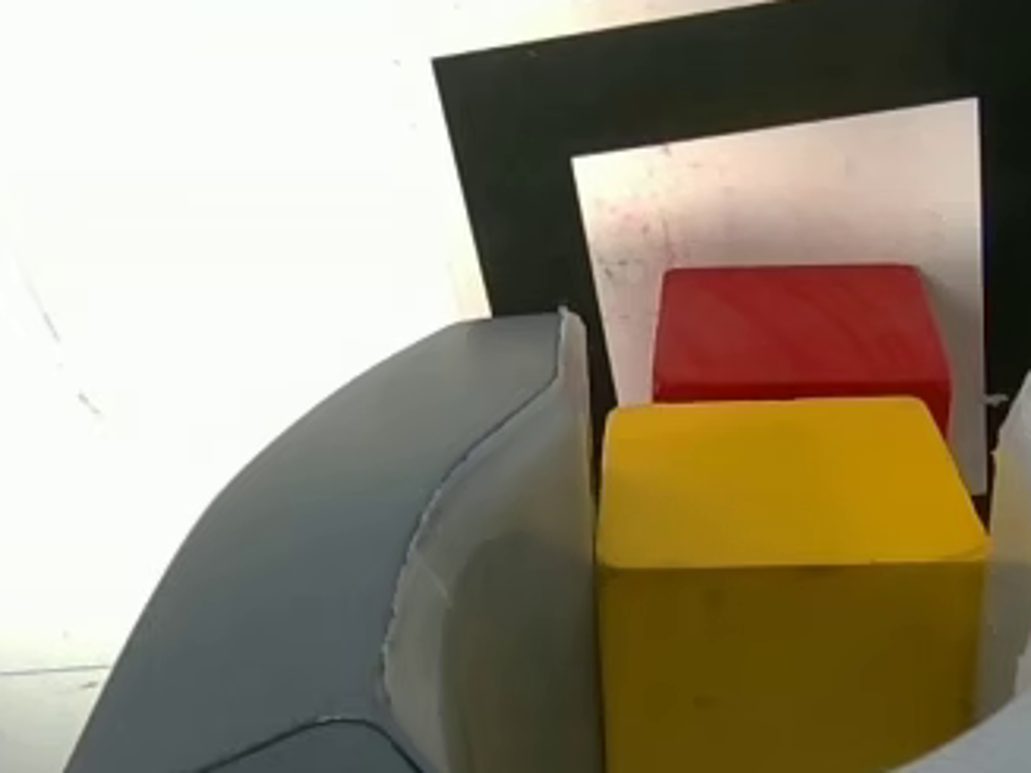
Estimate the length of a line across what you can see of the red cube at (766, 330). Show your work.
True size ~ 4.0 cm
Edges: (661, 319), (943, 351)
Size in the image = sqrt((943 - 661)**2 + (351 - 319)**2) = 284 px
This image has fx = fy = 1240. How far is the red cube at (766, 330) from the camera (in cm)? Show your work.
Distance = focal length * true size / size in the image = 1240 * 4.0 / 284 = 17.5 cm
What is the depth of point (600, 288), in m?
0.202
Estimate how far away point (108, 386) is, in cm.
22.0
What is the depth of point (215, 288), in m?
0.208
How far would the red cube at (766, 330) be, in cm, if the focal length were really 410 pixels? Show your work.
Distance = focal length * true size / size in the image = 410 * 4.0 / 284 = 5.8 cm
